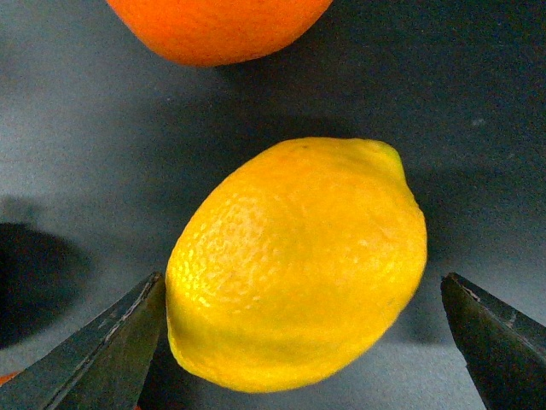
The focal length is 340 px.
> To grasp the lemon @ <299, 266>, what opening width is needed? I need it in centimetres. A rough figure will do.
7
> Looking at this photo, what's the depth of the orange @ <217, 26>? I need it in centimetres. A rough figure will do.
9
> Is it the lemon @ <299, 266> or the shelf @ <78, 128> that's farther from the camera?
shelf
